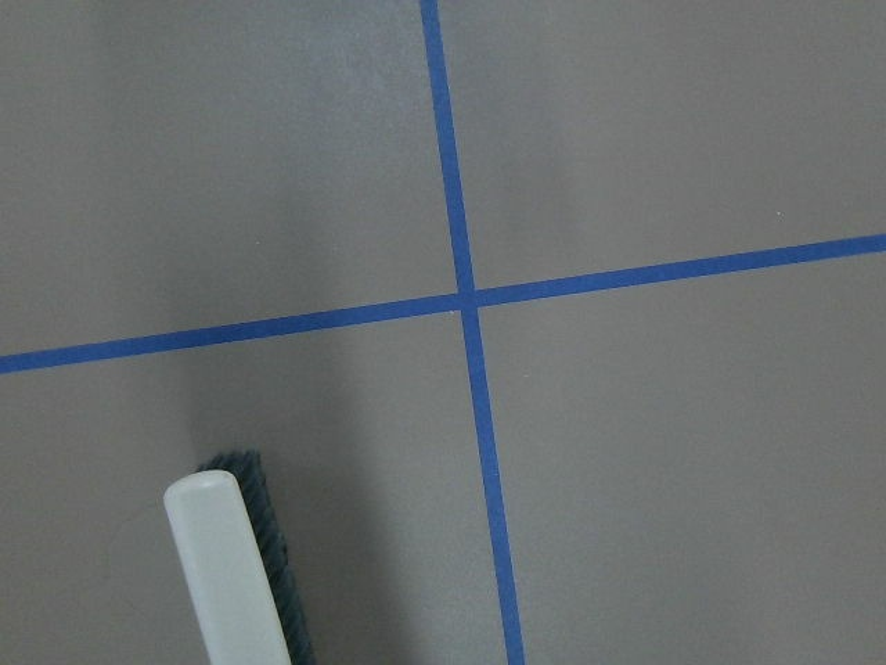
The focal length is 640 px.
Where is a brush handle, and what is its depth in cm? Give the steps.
Location: (213, 534)
Edges: (188, 584), (261, 563)
Span in pixels = √((261 - 188)² + (584 - 563)²) = 76 px
Physical span ≈ 3.7 cm
Depth = focal length × physical span / span in pixels = 640 × 3.7 / 76 = 31.2 cm
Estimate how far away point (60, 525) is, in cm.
37.2
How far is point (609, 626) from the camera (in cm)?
37.1
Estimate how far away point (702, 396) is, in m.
0.371
